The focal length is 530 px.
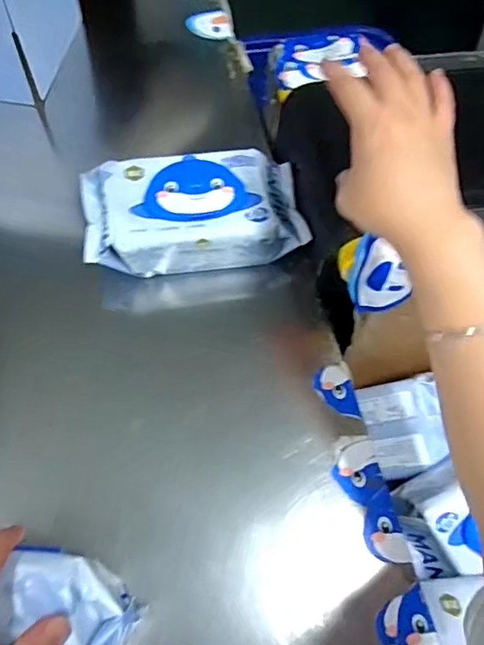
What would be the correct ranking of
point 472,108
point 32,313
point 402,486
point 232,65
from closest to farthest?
point 402,486 < point 232,65 < point 472,108 < point 32,313

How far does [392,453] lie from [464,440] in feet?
0.87

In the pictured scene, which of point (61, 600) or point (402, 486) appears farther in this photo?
point (402, 486)

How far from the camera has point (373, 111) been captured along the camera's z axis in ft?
1.14

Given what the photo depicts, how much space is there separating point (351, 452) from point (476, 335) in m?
0.19

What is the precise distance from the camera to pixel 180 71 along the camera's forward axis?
88.7 cm

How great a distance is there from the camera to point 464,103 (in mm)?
873

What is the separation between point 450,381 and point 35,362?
2.760 ft

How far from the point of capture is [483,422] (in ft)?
1.07

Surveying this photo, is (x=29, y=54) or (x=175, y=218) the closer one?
(x=175, y=218)

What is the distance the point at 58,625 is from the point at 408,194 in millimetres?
331

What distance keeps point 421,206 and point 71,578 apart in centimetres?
31.4

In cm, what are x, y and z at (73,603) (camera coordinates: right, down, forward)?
(-10.1, 16.9, 31.5)

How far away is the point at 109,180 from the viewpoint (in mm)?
509

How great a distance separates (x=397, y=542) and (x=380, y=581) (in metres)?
0.03

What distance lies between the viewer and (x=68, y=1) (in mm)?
686

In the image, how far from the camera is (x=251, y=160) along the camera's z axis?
1.772 feet

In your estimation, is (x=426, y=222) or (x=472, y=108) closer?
(x=426, y=222)

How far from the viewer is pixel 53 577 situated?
1.058 feet

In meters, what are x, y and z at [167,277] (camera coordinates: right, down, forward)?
(-0.078, -0.048, 0.548)

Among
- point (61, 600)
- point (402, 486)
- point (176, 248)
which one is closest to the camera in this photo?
point (61, 600)

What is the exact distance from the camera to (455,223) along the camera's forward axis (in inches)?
12.74

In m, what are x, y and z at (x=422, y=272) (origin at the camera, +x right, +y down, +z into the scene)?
(0.114, -0.032, 0.334)
